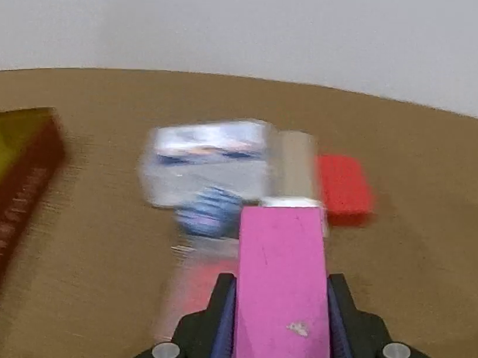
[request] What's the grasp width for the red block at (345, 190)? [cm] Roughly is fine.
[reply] About 4 centimetres, judging by the image.
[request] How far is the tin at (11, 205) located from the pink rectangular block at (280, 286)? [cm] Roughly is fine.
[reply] Roughly 22 centimetres in a straight line.
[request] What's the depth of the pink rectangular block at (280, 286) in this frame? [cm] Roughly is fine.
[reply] The depth is 11 centimetres.
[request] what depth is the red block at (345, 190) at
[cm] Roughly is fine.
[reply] Close to 25 centimetres.
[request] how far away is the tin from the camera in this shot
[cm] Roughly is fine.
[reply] 21 centimetres or so.
